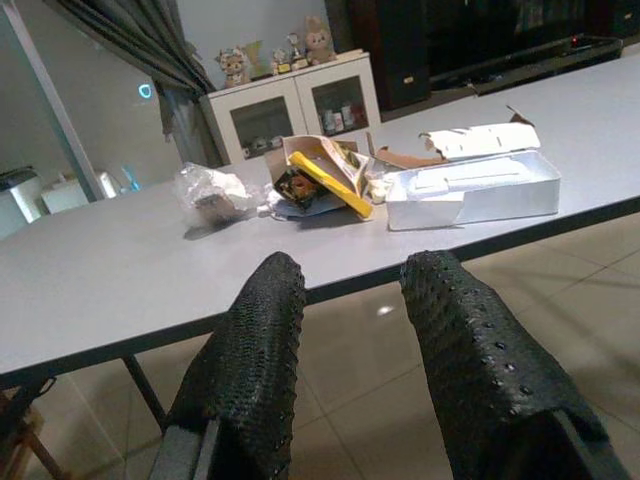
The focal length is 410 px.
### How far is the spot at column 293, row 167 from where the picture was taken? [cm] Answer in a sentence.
The spot at column 293, row 167 sits about 44.7 centimeters away.

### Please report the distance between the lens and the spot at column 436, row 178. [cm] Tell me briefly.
40.8 centimeters, roughly.

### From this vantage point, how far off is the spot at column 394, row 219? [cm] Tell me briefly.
Close to 37.8 centimeters.

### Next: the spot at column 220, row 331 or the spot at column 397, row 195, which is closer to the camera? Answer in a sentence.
I'd say the spot at column 220, row 331.

